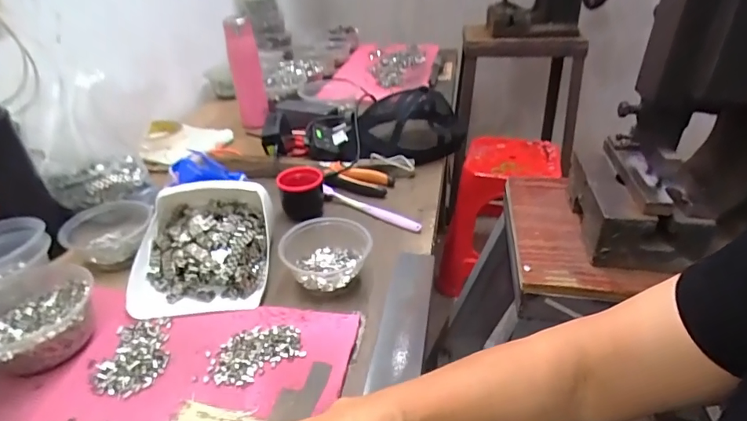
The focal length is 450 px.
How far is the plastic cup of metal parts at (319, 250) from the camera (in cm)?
54.3
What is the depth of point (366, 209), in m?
0.655
